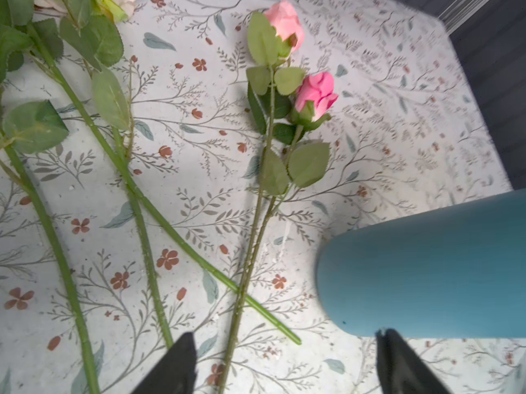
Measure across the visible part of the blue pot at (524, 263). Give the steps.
True span ≈ 8.0 cm
Edges: (493, 196), (498, 336)
Span in pixels = √((498 - 493)² + (336 - 196)²) = 140 px
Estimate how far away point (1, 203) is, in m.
0.194
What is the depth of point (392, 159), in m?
0.409
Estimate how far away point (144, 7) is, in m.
0.296
